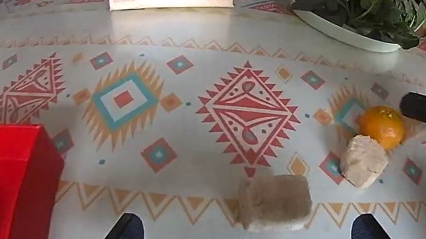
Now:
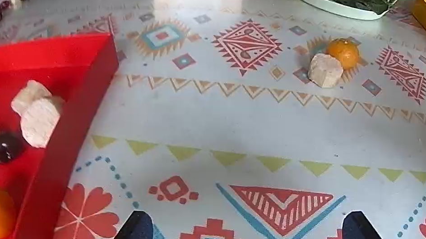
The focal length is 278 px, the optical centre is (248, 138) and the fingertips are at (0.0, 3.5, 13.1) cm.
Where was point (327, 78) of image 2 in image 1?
[370, 178]
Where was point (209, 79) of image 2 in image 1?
[202, 194]
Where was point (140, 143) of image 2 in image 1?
out of view
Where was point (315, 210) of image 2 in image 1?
out of view
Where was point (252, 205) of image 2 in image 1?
out of view
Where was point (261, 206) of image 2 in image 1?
out of view
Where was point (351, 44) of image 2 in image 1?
[396, 116]
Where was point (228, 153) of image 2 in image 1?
out of view
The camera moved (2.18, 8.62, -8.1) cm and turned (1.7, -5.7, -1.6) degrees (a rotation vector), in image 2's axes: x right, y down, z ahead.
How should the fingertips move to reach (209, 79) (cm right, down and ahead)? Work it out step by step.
Match in image 1: (202, 194)
Lens distortion: small
Corrected for the turn = (202, 194) rotated by (-1.7, 5.7, 1.6) degrees = (228, 201)
Disparity in y = 201 - 79 = 122 px
Pixels from centre = 201 - 138 = 63 px
Depth = (focal length * move down - pixels from centre * move ahead) / disparity = (278 * 8.62 - 63 * (-8.1)) / 122 = (2396.36 - (-510.3)) / 122 = 2906.66 / 122 = 23.8 cm
Right of the camera = (x - centre x) * depth / focal length = (209 - 248) * 23.8 / 278 = -3.3 cm
Down from the camera = (y - centre y) * depth / focal length = (79 - 138) * 23.8 / 278 = -5.1 cm
From the fingertips = (right, down, depth) - fingertips = (-3.3, -5.1, 23.8) - (0.0, 3.5, 13.1) = (-3.3, -8.6, 10.7) cm
Between the fingers? no
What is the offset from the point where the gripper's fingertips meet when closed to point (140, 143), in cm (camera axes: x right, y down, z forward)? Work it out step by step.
Match in image 1: out of view, so can't triangulate
Depth by eye ≈ 18.6 cm
Right of the camera ≈ -7.6 cm
Down from the camera ≈ 0.3 cm
From the fingertips = (right, down, depth) - fingertips = (-7.6, 0.3, 18.6) - (0.0, 3.5, 13.1) = (-7.6, -3.2, 5.5) cm
Between the fingers? no
